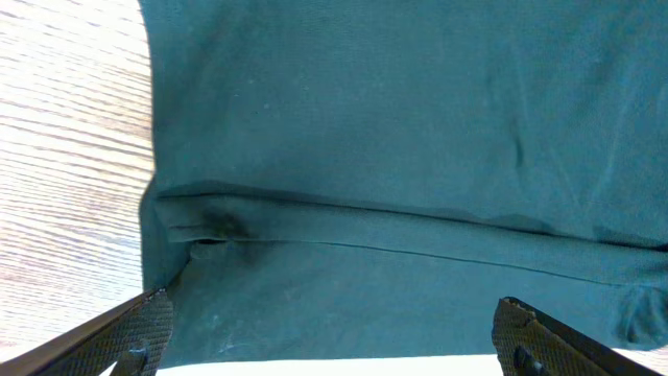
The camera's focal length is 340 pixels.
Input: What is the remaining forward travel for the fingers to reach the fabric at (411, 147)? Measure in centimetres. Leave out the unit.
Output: 17.1
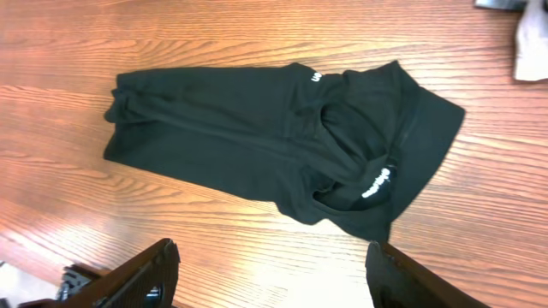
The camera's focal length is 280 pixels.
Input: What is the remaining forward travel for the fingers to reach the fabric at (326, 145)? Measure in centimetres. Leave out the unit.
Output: 30.2
